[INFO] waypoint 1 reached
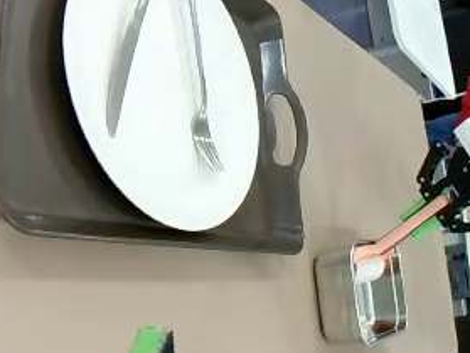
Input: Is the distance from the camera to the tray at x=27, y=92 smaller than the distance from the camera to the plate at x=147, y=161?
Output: Yep
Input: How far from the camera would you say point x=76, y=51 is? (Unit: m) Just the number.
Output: 0.42
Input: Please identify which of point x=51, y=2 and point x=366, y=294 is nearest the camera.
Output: point x=51, y=2
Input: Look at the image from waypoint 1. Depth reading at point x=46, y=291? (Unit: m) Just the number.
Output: 0.39
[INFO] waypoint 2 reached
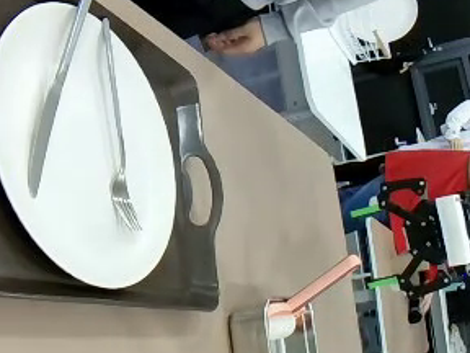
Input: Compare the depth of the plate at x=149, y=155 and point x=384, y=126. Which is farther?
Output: point x=384, y=126
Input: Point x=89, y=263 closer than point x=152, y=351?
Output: Yep
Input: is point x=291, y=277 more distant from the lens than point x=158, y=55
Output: Yep
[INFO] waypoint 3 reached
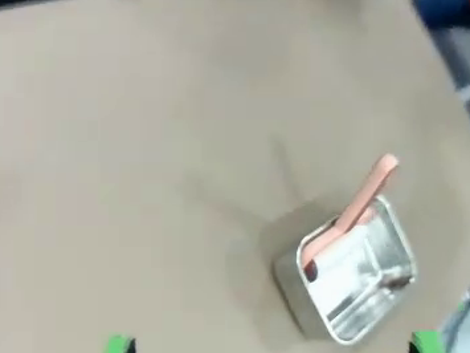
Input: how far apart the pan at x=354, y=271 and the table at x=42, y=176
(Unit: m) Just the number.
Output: 0.39
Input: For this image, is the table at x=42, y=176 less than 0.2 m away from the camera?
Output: Nope
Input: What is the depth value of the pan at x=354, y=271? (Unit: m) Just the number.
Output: 0.60
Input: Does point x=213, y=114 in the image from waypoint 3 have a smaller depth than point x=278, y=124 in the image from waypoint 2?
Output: Yep
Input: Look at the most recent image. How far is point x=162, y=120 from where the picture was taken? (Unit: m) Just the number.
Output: 0.51
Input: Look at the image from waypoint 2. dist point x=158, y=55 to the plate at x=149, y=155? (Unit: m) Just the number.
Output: 0.13
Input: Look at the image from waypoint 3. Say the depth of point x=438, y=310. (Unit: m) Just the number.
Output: 0.68
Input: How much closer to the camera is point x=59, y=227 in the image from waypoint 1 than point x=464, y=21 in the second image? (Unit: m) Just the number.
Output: 4.37
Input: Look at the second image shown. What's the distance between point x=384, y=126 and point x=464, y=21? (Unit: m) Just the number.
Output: 1.17
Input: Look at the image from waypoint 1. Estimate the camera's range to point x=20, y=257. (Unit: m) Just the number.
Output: 0.38
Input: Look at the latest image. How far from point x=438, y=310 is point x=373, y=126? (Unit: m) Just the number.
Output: 0.30
